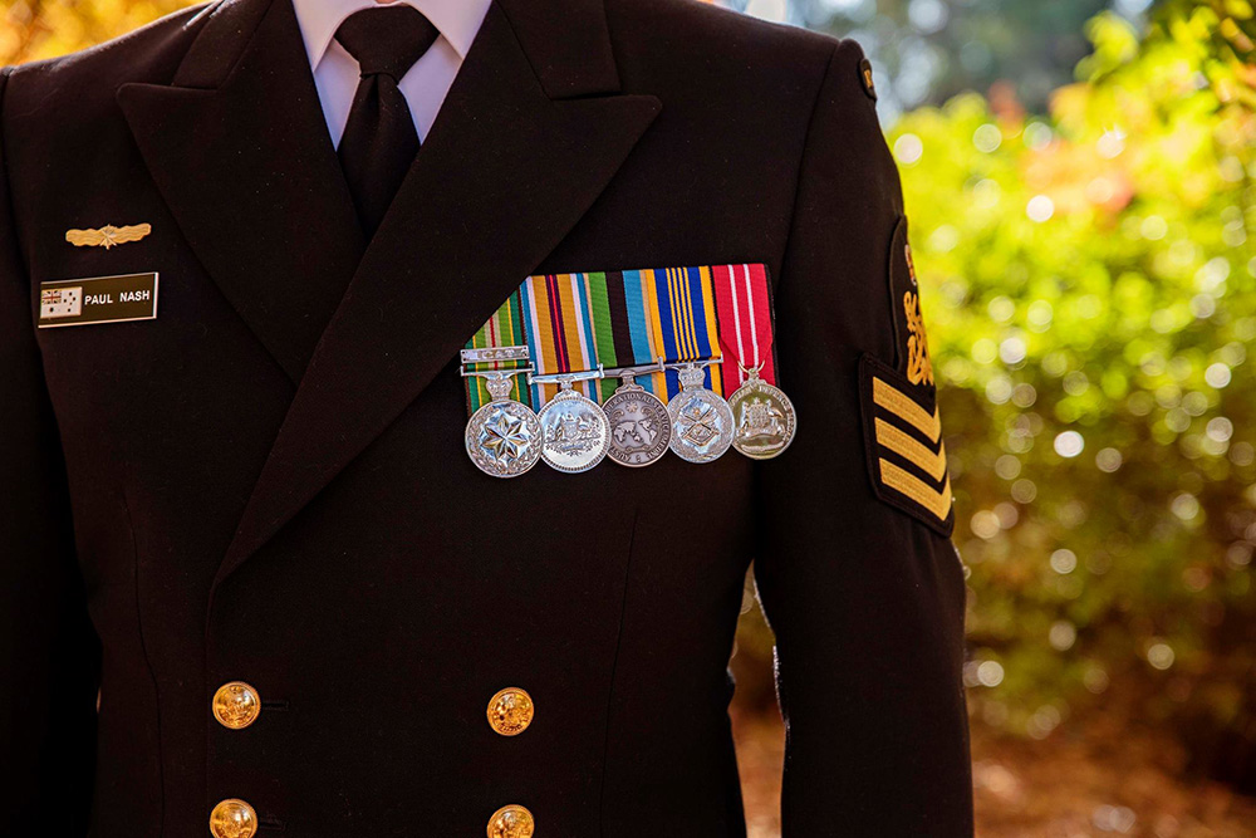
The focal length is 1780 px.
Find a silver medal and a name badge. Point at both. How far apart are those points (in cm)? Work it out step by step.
Silver medal: at (698, 419), depth ≈ 92.4 cm
Name badge: at (97, 300), depth ≈ 93.2 cm
Offset in the image plane ≈ 32.1 cm
Depth offset = 93.2 - 92.4 = 0.8 cm
Straight-line distance = √(offset in the image plane² + depth offset²) = √(32.1² + 0.8²) = 32.1 cm
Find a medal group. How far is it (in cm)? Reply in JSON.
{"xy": [609, 366], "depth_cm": 93.3}
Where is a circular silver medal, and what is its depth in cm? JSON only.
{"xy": [504, 434], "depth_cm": 90.6}
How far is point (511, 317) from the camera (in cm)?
92.1
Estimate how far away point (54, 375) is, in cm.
93.6
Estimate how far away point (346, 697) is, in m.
0.91
